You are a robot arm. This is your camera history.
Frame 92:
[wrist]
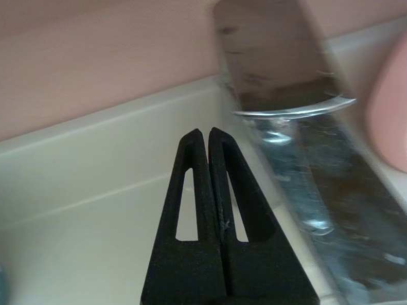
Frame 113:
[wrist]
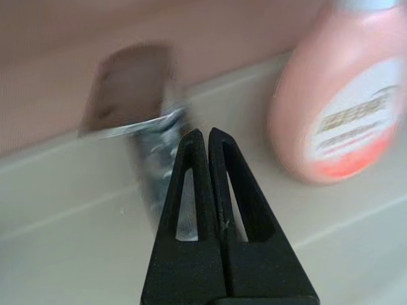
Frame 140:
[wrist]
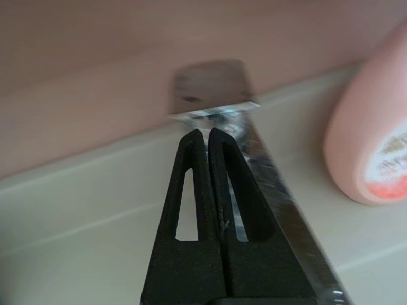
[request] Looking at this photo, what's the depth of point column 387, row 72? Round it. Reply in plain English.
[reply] Maybe 8 inches.
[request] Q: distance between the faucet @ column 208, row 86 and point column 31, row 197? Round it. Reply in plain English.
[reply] The distance is about 7 inches.
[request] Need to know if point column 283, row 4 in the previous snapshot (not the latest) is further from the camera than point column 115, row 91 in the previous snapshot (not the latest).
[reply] yes
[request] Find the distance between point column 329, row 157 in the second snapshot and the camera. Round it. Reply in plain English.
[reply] Around 10 inches.
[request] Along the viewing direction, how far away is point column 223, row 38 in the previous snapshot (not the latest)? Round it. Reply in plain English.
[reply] It's 10 inches away.
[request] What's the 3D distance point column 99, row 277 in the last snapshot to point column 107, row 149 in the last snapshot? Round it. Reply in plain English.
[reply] Estimated: 4 inches.
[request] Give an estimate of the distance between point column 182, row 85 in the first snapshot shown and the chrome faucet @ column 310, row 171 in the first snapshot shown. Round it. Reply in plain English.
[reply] Around 5 inches.
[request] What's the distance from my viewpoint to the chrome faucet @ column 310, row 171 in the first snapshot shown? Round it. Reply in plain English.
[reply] It's about 5 inches away.
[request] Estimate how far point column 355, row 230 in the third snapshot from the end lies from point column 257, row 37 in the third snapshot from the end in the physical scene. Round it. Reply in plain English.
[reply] ~3 inches
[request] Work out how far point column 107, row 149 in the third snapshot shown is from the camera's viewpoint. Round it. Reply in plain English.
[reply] Its depth is about 10 inches.
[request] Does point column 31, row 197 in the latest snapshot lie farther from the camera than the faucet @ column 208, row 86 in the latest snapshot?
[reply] yes
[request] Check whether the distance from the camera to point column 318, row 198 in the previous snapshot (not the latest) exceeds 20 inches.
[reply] no
